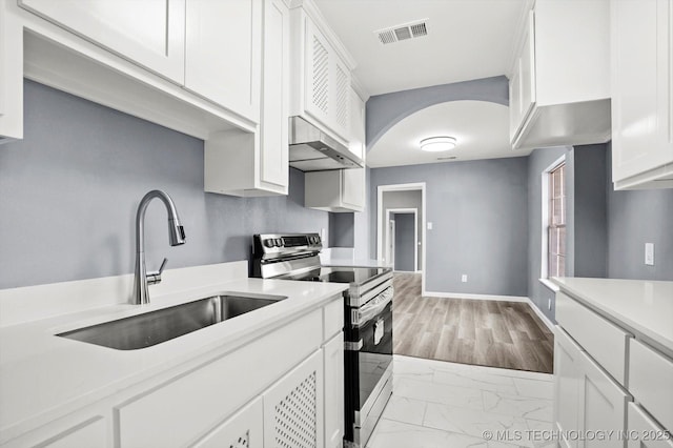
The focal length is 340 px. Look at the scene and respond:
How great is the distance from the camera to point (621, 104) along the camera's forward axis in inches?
59.2

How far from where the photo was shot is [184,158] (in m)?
1.61

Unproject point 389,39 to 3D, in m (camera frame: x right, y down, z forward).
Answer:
(0.36, -1.26, 2.34)

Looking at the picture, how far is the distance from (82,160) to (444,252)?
5.65m

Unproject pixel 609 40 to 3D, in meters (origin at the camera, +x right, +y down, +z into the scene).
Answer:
(1.34, -0.90, 1.67)

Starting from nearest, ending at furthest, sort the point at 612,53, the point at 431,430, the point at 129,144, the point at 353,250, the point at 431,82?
the point at 129,144, the point at 612,53, the point at 431,430, the point at 431,82, the point at 353,250

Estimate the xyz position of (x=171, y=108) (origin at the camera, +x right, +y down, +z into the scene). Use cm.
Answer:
(-65, -45, 134)

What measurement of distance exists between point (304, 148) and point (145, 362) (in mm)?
1639

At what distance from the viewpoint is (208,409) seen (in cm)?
83

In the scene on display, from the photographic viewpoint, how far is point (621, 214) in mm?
2443

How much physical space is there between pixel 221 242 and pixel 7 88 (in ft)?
3.91

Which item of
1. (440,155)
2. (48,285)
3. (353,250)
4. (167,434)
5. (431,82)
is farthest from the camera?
(440,155)

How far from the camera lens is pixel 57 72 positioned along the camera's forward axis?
103cm

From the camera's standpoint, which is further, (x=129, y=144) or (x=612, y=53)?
(x=612, y=53)

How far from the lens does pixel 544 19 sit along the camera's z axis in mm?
1780

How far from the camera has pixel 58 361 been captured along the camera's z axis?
69 cm

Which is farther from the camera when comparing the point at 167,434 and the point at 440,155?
the point at 440,155

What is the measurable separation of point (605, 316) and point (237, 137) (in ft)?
5.39

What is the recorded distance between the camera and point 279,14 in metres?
1.75

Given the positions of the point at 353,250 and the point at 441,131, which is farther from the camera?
the point at 441,131

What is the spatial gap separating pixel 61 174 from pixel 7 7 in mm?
538

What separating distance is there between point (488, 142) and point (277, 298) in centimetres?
439

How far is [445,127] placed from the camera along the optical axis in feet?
13.9
